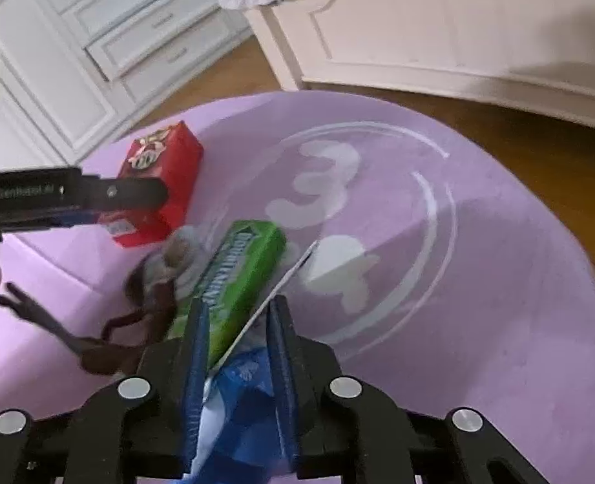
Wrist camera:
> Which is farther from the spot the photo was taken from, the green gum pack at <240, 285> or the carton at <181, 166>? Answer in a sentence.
The carton sits farther back.
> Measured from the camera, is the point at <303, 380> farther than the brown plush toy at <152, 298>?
No.
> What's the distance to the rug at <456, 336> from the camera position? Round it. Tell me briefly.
5 inches, roughly.
